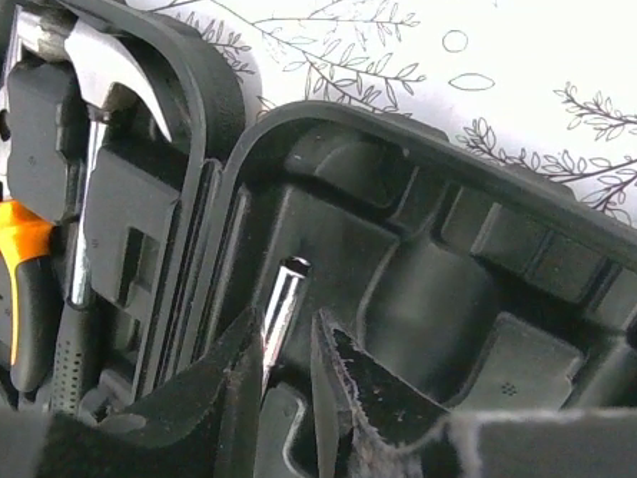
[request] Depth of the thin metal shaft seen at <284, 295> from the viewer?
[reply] Its depth is about 159 mm.
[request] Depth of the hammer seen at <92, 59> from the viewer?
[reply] Its depth is about 165 mm.
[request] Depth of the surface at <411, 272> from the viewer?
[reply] Its depth is about 145 mm.
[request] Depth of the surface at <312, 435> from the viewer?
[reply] Its depth is about 170 mm.
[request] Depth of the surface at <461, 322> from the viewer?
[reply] Its depth is about 142 mm.
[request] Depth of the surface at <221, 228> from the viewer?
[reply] Its depth is about 153 mm.
